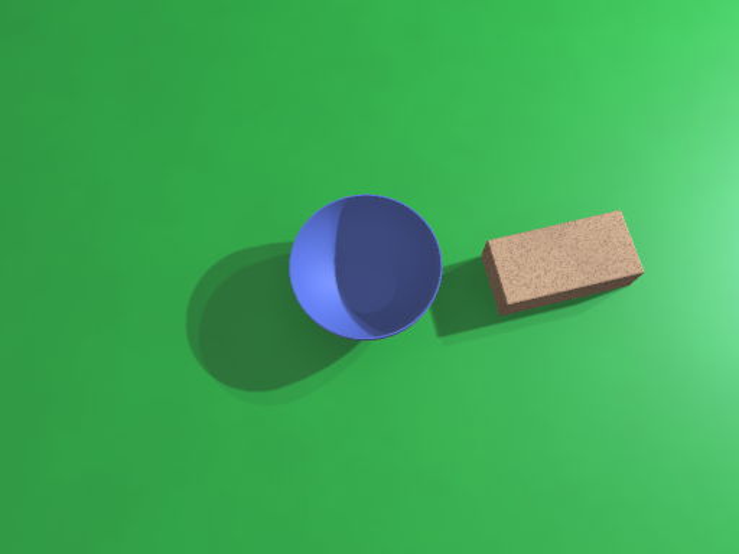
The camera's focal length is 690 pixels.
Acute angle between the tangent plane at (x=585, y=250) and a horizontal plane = 0°
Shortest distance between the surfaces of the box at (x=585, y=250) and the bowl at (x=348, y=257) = 3.7 centimetres
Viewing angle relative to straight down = 18°
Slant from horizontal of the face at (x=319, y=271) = 46°
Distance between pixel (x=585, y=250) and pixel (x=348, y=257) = 16.1 centimetres
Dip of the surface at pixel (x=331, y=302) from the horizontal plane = 42°
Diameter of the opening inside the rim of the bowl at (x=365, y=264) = 9.6 centimetres
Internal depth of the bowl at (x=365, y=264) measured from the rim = 4.4 centimetres
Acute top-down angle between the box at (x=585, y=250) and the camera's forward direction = 80°
